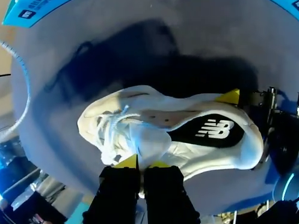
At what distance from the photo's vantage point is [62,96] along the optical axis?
0.262m

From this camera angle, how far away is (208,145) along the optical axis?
7.22 inches

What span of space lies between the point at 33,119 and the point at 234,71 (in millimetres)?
599

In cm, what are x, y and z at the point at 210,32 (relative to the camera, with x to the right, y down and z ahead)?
(10.8, -13.6, 17.0)

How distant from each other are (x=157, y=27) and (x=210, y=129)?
189 millimetres

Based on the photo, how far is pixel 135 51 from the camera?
205 mm

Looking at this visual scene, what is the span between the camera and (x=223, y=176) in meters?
0.235

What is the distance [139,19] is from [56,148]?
429 millimetres

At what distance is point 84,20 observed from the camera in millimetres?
203

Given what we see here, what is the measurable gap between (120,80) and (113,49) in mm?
61

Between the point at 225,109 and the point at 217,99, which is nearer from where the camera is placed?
the point at 225,109

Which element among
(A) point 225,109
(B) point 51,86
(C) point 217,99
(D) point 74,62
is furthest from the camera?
(B) point 51,86

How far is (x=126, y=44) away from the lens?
204mm

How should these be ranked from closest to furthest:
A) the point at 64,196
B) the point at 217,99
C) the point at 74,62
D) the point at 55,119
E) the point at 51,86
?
the point at 217,99, the point at 74,62, the point at 51,86, the point at 55,119, the point at 64,196

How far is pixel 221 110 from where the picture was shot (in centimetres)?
12.9

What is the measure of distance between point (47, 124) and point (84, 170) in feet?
0.605

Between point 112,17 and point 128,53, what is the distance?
0.297 feet

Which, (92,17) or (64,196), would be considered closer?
(92,17)

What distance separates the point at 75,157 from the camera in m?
0.306

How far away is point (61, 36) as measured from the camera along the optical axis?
0.729 ft

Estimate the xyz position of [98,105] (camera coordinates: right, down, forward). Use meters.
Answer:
(-0.082, -0.009, 0.193)

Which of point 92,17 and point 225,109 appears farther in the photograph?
point 92,17

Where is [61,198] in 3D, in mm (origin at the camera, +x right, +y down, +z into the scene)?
(-705, 736, 676)
